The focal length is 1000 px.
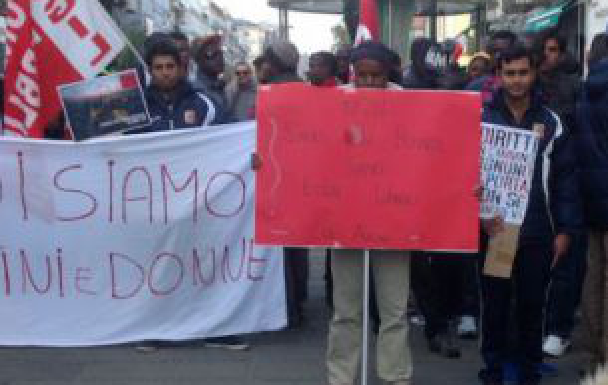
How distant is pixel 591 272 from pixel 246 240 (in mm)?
2174

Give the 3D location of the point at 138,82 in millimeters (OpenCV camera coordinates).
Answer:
(-1018, -681, 6394)

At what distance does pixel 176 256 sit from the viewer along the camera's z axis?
20.9 ft

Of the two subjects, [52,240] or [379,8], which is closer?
[52,240]

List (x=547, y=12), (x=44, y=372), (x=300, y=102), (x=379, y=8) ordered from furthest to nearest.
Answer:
(x=547, y=12) → (x=379, y=8) → (x=44, y=372) → (x=300, y=102)

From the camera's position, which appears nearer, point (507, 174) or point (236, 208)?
point (507, 174)

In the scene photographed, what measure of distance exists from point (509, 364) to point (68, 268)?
277 cm

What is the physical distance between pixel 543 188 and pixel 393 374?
120cm

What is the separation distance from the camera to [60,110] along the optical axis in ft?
21.7

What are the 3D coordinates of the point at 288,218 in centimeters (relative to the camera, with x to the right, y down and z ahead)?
(-7, 12, 480)

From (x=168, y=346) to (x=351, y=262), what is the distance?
1906 millimetres

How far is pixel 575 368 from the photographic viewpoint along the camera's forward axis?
5829 millimetres

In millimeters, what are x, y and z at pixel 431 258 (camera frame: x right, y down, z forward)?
(823, 425, 6380)

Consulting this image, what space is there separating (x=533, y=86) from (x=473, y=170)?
67cm

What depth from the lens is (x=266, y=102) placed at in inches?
185

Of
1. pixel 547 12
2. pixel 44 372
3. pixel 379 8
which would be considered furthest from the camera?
pixel 547 12

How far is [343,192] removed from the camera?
15.5 feet

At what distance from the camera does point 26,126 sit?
651 centimetres

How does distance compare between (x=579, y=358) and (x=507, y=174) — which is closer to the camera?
(x=507, y=174)

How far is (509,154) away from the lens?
4889 mm

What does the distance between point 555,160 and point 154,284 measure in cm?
269

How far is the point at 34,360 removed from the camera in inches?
238

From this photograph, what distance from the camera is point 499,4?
106ft
